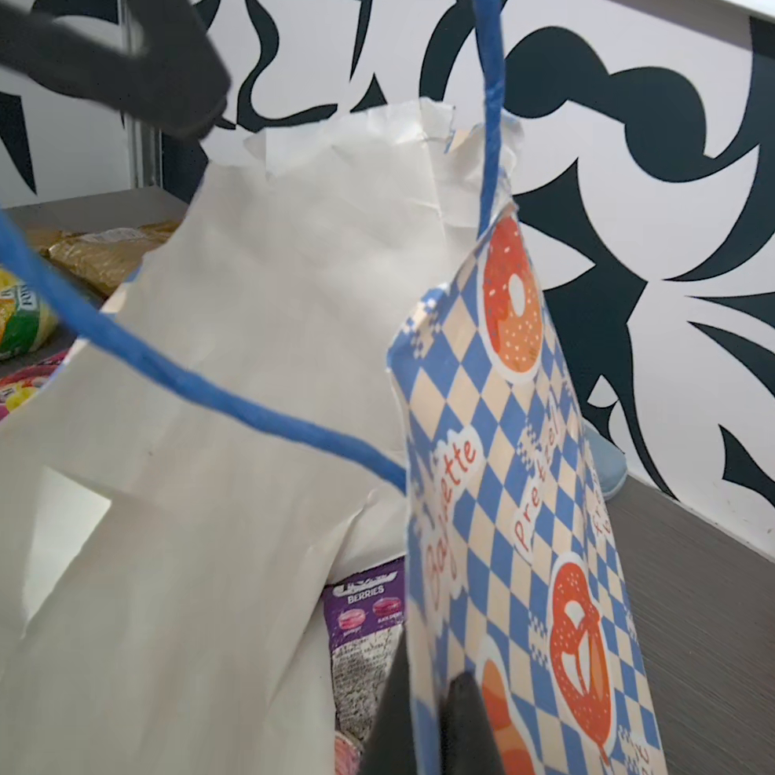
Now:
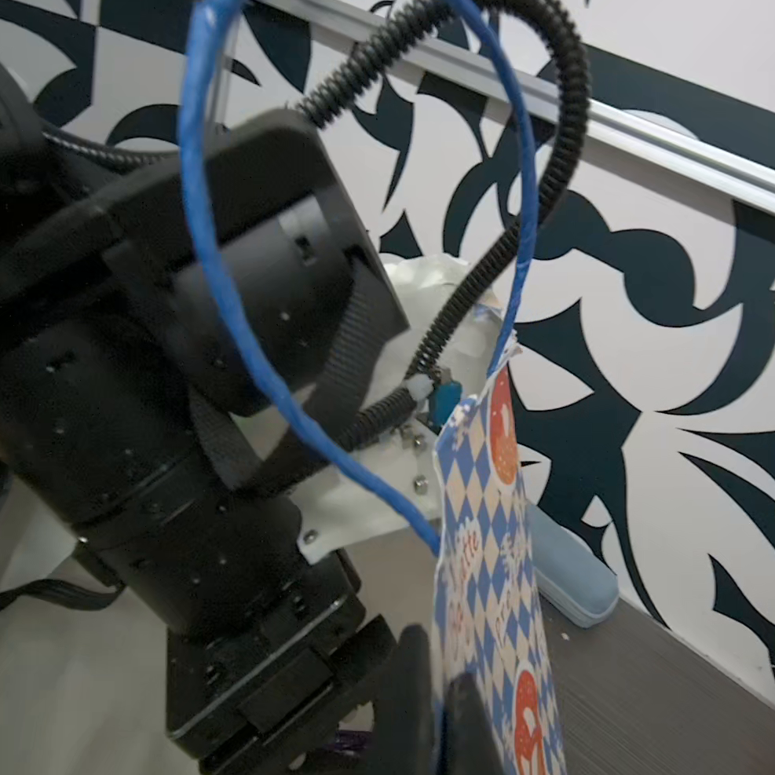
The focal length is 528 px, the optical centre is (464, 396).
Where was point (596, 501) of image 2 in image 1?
[601, 381]
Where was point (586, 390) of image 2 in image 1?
[587, 264]
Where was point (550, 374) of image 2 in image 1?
[547, 249]
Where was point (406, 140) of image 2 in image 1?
out of view
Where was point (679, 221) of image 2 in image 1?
[687, 52]
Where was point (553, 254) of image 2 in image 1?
[545, 109]
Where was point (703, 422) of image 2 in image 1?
[714, 286]
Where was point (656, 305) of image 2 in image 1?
[661, 158]
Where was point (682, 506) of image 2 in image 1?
[692, 378]
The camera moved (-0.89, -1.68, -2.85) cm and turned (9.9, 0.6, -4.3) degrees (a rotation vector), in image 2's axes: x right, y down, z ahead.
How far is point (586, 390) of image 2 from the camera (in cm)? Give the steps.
Match in image 1: (587, 264)
Lens distortion: small, but non-square pixels can throw off triangulation
Depth: about 61.0 cm
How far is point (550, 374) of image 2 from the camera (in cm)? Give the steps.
Match in image 1: (547, 249)
Lens distortion: small, but non-square pixels can throw off triangulation
Depth: about 62.7 cm
